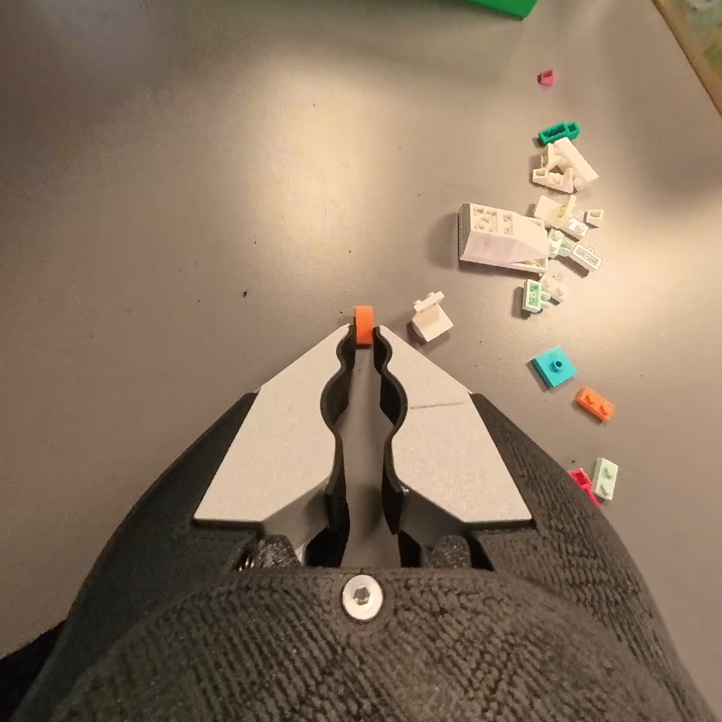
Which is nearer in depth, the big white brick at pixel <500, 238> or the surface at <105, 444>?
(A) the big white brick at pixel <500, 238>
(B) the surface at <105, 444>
(B) the surface at <105, 444>
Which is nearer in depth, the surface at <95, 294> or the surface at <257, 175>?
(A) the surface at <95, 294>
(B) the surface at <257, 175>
(A) the surface at <95, 294>
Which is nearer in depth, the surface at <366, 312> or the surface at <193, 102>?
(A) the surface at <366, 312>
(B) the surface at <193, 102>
(A) the surface at <366, 312>
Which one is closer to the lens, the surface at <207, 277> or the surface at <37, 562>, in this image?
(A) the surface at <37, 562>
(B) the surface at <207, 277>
(A) the surface at <37, 562>
